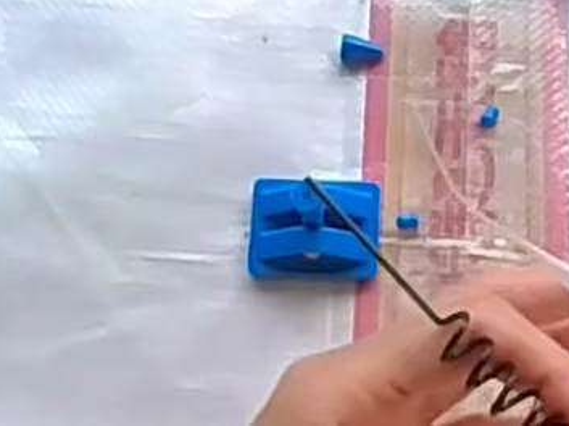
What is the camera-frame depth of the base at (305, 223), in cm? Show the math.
Edge pixels: (247, 230), (380, 230)
Real size parallel to the image plane ≈ 4.4 cm
Size in pixels = 380 - 247 = 133 px
Focal length ≈ 1170 px
Distance from the camera = focal length · real size / size in pixels = 1170 · 4.4 / 133 = 38.7 cm
